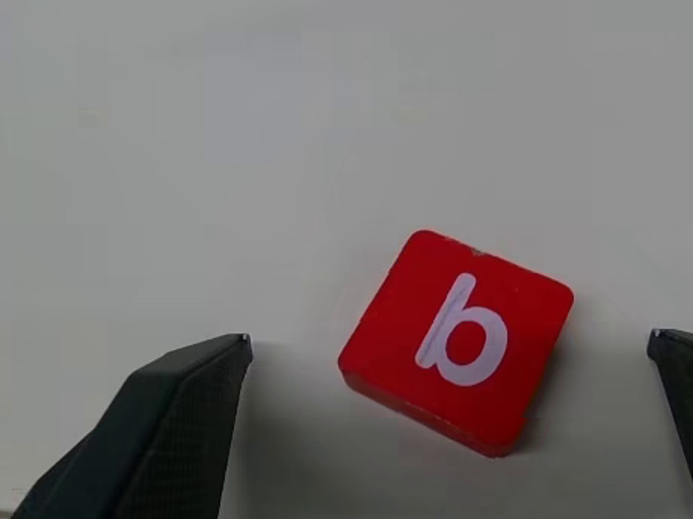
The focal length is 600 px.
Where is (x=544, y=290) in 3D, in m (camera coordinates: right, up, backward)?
(0.032, -0.005, -0.095)

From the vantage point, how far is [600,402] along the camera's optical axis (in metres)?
0.099

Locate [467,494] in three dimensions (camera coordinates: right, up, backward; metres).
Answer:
(0.020, -0.039, -0.096)

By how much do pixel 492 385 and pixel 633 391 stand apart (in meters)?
0.029

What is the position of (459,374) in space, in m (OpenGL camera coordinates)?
(0.018, -0.018, -0.091)

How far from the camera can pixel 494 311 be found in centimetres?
9.4

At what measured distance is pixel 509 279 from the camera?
0.096m

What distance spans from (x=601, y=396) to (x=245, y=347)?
61mm

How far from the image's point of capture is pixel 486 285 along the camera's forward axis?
0.096m

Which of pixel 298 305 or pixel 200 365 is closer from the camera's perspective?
pixel 200 365

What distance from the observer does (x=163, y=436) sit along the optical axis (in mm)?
67

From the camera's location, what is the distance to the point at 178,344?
0.109 metres

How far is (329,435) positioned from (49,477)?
4.7 cm

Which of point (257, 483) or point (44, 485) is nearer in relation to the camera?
point (44, 485)

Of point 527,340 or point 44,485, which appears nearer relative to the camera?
point 44,485

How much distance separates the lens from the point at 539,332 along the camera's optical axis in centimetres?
9.2

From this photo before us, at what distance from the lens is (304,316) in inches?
4.36

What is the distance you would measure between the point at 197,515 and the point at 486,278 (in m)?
0.056

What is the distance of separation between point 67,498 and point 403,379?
1.94 inches

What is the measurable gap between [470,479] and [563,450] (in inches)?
0.66

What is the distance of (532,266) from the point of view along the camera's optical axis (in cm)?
11.1
